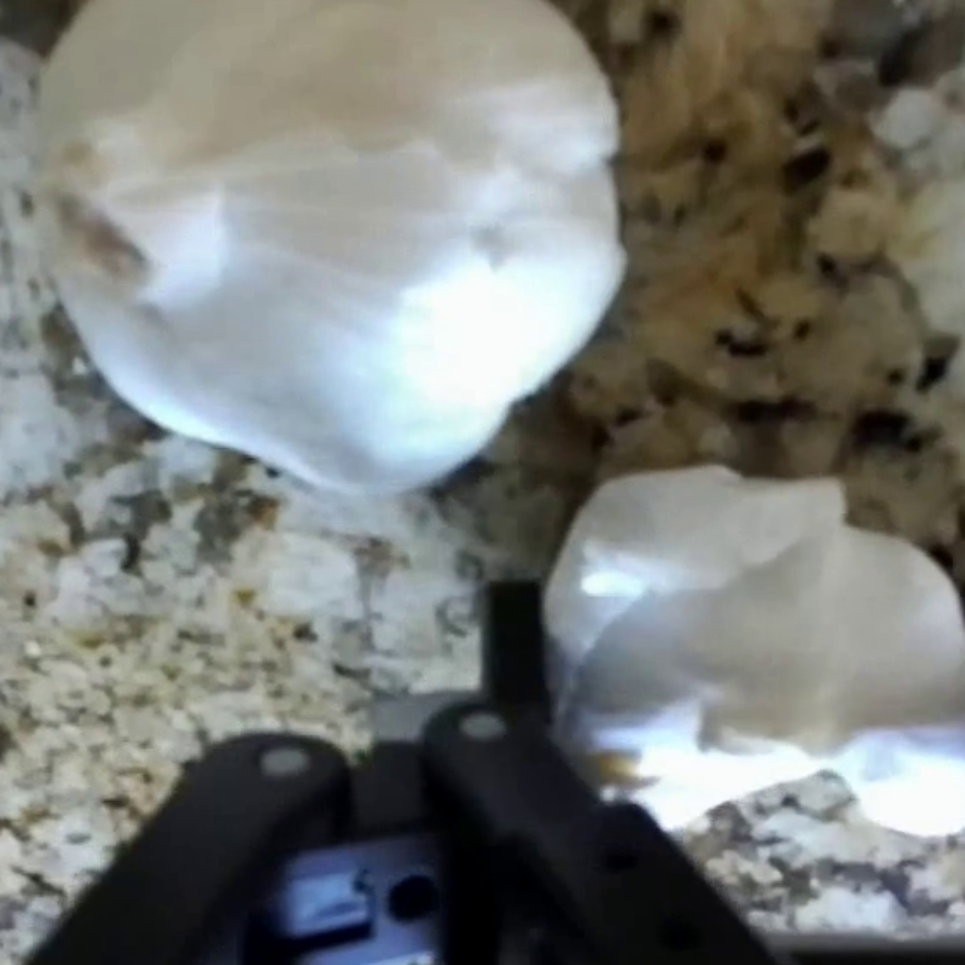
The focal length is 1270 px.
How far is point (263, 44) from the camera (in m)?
0.111
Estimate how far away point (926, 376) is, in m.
0.155
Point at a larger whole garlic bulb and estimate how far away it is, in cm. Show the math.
Pixel: (334, 208)
Opposite edges: (47, 215), (618, 215)
Size in the image = 618 - 47 = 571 px
Physical size ≈ 5.3 cm
Depth = focal length · physical size / size in the image = 1270 · 5.3 / 571 = 11.8 cm
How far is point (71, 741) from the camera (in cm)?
18.8
